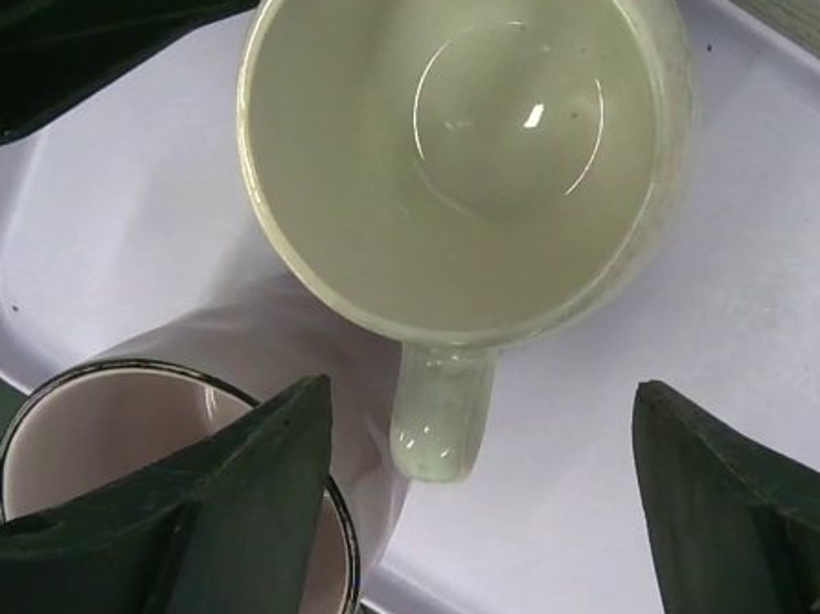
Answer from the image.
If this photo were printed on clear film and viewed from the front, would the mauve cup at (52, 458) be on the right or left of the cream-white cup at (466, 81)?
left

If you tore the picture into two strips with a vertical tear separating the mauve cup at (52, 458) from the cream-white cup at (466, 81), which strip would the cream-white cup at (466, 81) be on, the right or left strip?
right

